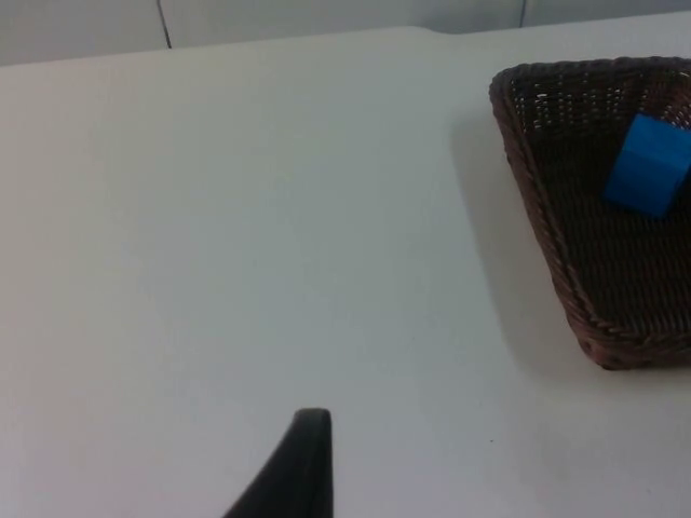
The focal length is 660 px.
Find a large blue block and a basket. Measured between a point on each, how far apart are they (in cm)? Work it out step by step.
Large blue block: pixel (649, 166), depth ≈ 49.7 cm
Basket: pixel (563, 247), depth ≈ 43.7 cm
Gap in the image plane ≈ 10.3 cm
Depth gap = 49.7 - 43.7 = 6.0 cm
Straight-line distance = √(gap in the image plane² + depth gap²) = √(10.3² + 6.0²) = 11.9 cm
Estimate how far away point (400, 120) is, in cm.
63.9
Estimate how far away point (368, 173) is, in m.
0.591
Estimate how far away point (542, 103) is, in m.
0.579
